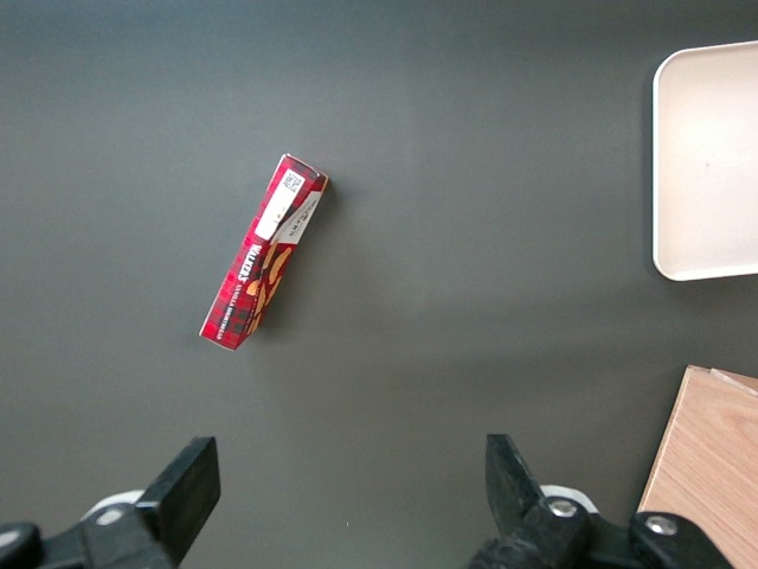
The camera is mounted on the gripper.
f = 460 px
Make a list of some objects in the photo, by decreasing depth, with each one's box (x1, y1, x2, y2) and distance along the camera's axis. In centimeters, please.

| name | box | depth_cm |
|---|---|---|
| white plastic tray | [653, 41, 758, 281] | 54.2 |
| red Walkers cookie box | [200, 154, 328, 350] | 45.2 |

